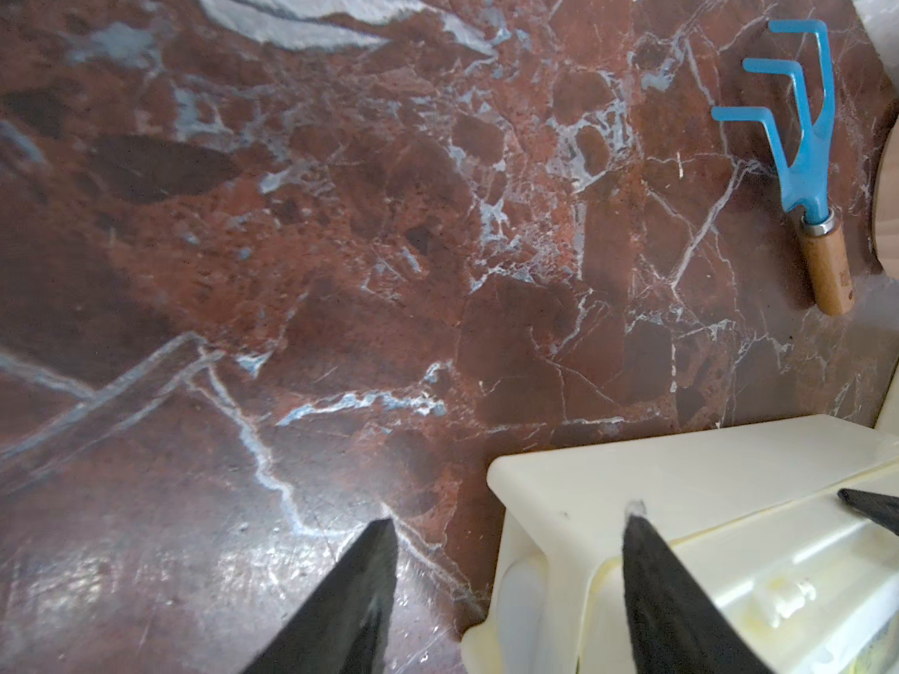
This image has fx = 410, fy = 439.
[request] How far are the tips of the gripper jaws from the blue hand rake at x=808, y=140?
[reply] around 0.255 m
